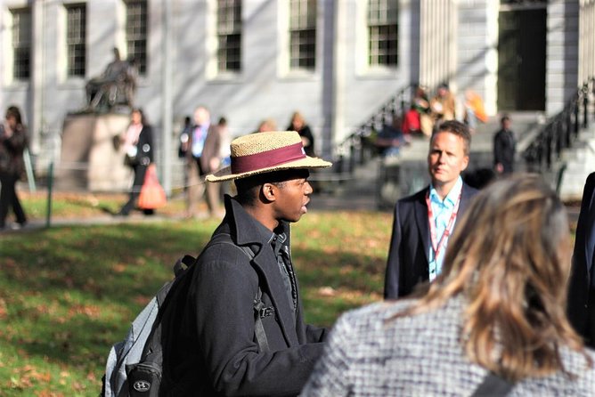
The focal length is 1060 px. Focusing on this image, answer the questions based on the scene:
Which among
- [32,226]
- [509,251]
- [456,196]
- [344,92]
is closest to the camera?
[509,251]

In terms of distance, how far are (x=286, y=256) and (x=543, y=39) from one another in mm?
23500

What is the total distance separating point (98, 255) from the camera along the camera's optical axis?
1459cm

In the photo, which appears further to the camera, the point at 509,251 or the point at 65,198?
the point at 65,198

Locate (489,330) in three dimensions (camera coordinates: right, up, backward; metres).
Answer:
(0.45, -0.31, -2.46)

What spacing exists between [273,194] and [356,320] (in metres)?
1.51

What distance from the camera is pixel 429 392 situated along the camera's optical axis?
2.52 meters

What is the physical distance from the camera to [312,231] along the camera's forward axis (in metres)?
17.1

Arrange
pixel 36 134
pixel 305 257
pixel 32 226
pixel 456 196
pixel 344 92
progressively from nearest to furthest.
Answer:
pixel 456 196 < pixel 305 257 < pixel 32 226 < pixel 344 92 < pixel 36 134

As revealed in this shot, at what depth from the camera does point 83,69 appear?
35.2 meters

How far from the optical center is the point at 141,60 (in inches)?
1313

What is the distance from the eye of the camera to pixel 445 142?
6508 millimetres

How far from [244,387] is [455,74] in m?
24.2

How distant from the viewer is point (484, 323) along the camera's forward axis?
2.47m

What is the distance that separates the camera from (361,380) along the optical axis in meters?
2.58

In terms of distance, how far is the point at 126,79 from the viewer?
92.5 ft

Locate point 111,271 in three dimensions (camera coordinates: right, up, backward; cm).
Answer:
(-240, -94, -1370)

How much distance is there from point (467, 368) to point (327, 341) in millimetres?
370

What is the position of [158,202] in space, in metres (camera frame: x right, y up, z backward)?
(-2.50, -0.07, -19.12)

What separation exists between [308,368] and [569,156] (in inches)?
750

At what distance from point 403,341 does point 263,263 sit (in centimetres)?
129

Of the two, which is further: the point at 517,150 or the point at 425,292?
the point at 517,150

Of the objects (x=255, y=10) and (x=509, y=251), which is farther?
(x=255, y=10)
